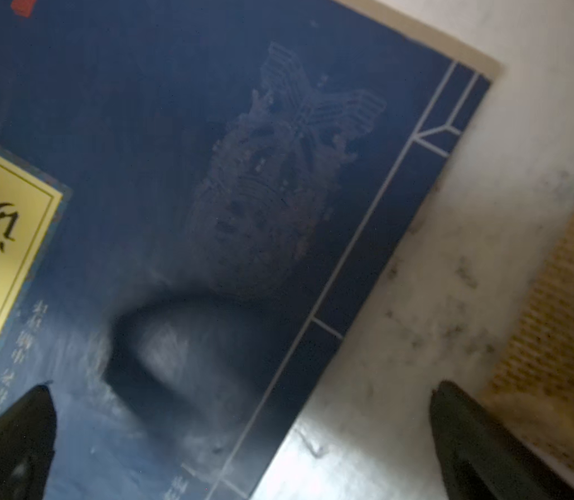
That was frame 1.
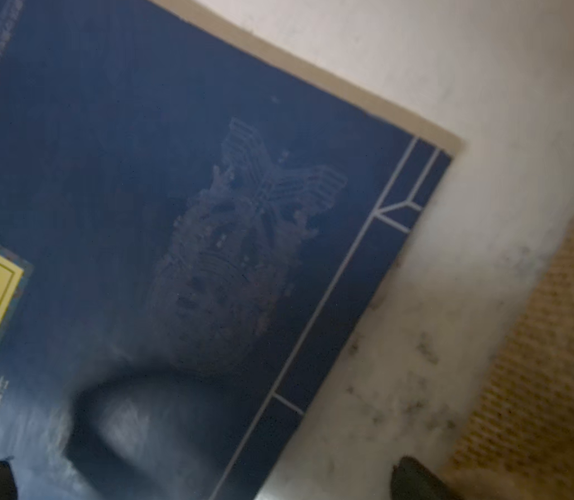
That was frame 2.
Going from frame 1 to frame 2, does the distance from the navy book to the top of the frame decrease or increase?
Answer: increase
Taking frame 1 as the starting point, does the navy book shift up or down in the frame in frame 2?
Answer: down
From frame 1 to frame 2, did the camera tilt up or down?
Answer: up
